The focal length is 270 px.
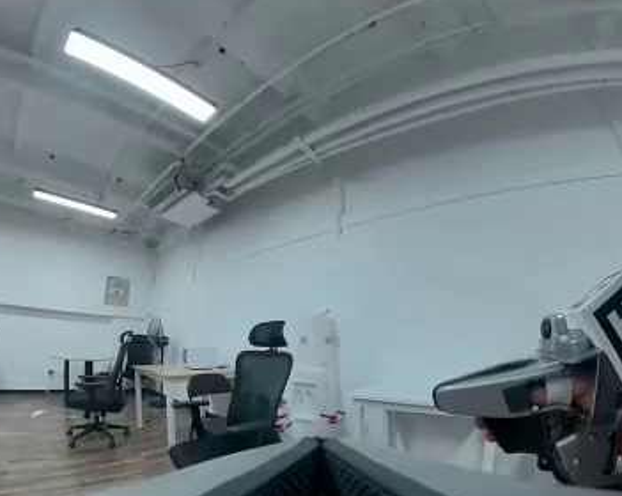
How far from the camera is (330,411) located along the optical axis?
1.853m

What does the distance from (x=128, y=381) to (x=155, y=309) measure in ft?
4.717

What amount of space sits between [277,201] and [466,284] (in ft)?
7.374

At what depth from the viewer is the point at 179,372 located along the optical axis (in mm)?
2260

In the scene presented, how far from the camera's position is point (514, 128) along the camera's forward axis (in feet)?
6.149

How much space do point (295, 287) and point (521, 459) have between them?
2.386 metres

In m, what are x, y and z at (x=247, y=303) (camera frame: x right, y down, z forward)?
(-0.744, 0.629, 3.007)

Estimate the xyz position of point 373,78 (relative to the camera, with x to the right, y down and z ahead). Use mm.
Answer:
(594, -1709, 2552)

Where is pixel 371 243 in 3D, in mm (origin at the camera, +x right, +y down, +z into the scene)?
(519, -47, 2316)

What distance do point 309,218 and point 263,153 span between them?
1.207 meters

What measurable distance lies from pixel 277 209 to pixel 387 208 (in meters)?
1.344

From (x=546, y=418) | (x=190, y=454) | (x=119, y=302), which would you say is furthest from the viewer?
(x=119, y=302)

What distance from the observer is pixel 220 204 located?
363.1cm

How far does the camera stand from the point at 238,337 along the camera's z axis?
2.952m

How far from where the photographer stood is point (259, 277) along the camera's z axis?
3.008 meters

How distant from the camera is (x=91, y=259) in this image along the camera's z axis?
413.8 centimetres

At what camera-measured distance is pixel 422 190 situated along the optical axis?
219.4cm

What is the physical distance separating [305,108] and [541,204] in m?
2.141

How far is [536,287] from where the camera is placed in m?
1.464

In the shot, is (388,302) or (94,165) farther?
(94,165)

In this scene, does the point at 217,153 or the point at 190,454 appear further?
the point at 217,153

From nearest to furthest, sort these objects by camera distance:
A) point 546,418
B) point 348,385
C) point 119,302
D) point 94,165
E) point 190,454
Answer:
point 546,418
point 190,454
point 348,385
point 94,165
point 119,302

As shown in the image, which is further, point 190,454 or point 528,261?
point 528,261
